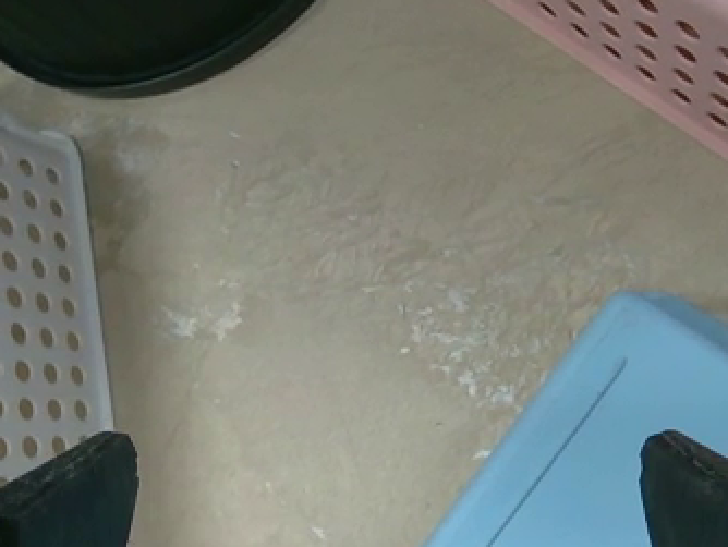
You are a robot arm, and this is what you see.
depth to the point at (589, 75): 324 mm
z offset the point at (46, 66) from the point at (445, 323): 65 mm
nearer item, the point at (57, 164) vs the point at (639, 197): the point at (639, 197)
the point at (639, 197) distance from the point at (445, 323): 84 mm
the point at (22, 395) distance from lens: 330 mm
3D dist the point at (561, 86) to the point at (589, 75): 11 mm
